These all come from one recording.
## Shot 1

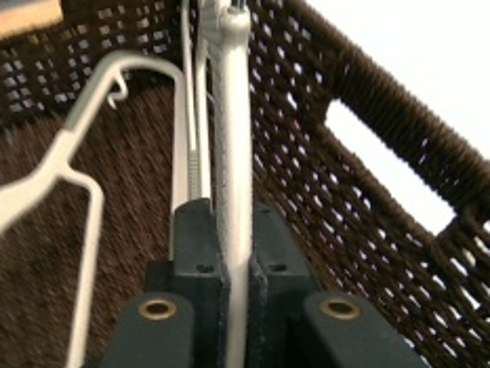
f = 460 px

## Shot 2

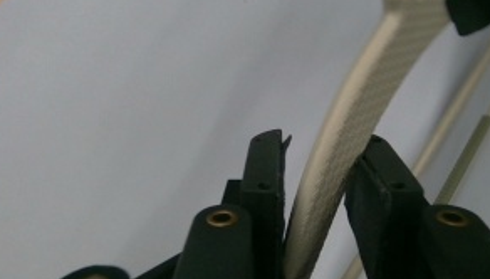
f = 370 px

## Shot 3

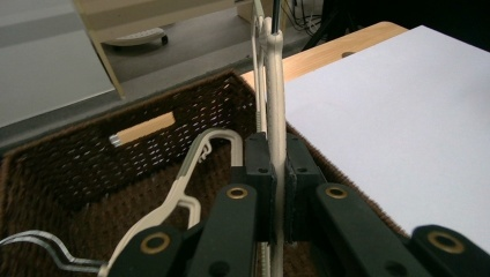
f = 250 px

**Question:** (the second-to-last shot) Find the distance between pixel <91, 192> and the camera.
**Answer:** 0.242 m.

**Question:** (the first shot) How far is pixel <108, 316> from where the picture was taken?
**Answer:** 0.240 m.

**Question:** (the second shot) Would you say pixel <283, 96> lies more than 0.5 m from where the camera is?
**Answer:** No.

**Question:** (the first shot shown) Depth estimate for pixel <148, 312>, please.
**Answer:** 0.071 m.

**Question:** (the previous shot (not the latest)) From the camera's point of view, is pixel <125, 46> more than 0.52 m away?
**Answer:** No.

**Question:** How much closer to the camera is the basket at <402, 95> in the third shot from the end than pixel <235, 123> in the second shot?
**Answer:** 0.045 m.

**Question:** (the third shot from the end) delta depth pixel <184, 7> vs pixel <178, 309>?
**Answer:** 0.242 m.

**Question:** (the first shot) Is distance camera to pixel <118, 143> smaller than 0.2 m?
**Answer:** No.

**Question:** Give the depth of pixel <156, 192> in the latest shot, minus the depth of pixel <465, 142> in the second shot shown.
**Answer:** 0.128 m.

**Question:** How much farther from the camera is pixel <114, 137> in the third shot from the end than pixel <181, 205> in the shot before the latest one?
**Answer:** 0.084 m.

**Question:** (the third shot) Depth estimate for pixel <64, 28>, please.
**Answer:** 1.060 m.

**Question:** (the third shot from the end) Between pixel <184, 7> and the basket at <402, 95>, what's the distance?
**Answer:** 0.175 m.

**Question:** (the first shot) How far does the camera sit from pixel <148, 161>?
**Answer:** 0.303 m.

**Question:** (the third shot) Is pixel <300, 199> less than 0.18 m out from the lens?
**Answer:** Yes.

